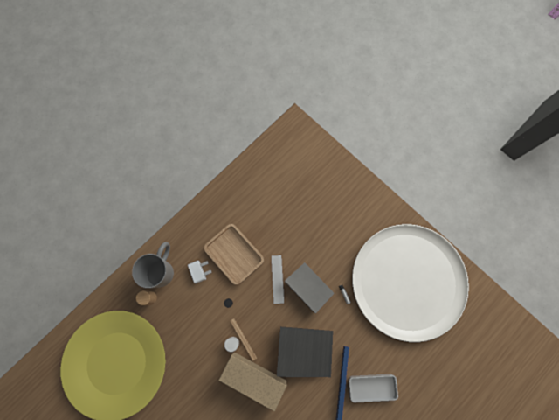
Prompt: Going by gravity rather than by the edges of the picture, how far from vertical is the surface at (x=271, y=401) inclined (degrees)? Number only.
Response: 90

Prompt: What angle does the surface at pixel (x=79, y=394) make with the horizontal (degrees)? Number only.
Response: 21

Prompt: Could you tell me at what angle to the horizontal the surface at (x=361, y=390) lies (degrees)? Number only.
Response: 0

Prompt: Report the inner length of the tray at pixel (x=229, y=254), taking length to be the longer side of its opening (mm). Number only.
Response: 110

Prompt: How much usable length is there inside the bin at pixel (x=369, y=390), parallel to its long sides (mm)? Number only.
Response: 96

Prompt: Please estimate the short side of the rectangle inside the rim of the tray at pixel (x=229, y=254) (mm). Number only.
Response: 80

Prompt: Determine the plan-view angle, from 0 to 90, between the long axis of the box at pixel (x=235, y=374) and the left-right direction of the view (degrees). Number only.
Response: 27

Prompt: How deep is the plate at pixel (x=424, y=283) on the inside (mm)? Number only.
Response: 17

